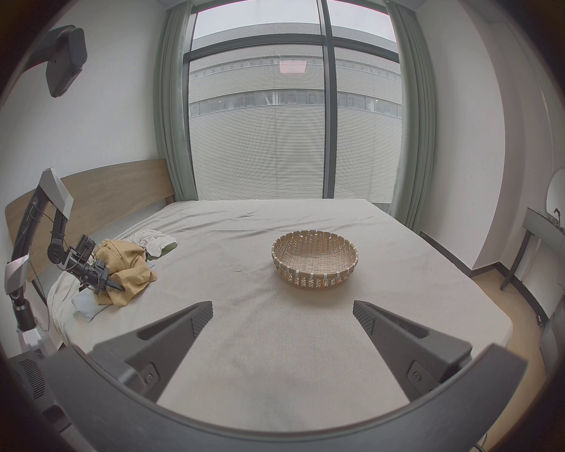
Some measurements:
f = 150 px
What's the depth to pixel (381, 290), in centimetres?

38.3 cm

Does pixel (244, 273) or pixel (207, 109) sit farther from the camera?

pixel (207, 109)

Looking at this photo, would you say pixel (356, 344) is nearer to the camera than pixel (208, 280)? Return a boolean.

true

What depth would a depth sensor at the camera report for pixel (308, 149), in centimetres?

135.4 cm

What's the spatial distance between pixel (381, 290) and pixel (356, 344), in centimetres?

19.7 cm

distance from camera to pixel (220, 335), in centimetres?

29.3 cm

